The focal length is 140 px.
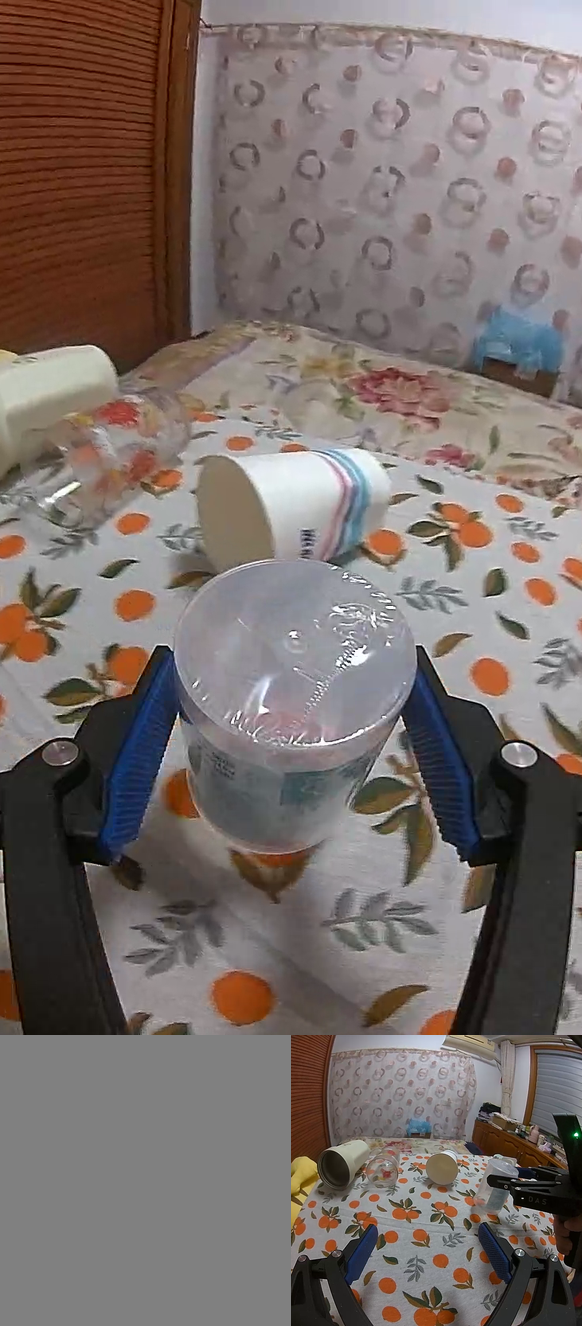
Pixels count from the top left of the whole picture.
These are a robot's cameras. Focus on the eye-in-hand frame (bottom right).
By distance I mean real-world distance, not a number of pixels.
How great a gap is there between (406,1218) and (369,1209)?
0.07 m

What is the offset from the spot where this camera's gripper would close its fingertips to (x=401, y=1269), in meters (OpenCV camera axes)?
(-0.034, 0.070, 0.013)

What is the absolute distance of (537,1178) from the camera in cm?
18.4

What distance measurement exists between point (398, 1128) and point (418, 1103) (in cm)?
50.8

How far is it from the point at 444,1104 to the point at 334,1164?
6.903 ft

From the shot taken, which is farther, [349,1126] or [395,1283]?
[349,1126]

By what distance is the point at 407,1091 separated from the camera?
1.72 metres

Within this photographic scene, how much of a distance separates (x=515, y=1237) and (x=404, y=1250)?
0.19 meters

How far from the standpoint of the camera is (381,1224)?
19.5 centimetres

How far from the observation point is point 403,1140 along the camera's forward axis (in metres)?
1.39

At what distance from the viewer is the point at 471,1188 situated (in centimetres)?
31.4

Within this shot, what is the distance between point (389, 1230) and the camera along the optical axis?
0.19 meters

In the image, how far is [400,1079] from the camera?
1587mm

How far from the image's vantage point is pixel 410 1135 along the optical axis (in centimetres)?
192.6

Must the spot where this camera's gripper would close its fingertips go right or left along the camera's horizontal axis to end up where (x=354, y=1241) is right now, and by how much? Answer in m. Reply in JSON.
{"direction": "left", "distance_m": 0.049}

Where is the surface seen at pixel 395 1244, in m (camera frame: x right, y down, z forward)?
(-0.056, 0.089, 0.171)

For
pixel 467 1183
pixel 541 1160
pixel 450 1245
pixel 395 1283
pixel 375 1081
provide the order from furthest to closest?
1. pixel 375 1081
2. pixel 541 1160
3. pixel 467 1183
4. pixel 450 1245
5. pixel 395 1283

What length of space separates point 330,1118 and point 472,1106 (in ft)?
7.76

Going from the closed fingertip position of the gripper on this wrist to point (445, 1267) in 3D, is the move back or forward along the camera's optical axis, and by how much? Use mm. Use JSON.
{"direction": "forward", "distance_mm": 24}

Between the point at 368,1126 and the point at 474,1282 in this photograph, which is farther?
the point at 368,1126

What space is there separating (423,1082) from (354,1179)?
2060mm

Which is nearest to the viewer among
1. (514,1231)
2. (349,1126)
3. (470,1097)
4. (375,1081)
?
(514,1231)

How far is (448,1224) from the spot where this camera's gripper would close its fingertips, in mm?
97

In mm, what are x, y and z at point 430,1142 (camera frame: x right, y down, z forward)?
(-61, -413, 1442)

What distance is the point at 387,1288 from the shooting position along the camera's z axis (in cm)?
11.6

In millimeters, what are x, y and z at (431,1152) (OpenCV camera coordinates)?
(-41, -244, 1189)

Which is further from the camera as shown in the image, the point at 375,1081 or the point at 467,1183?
the point at 375,1081
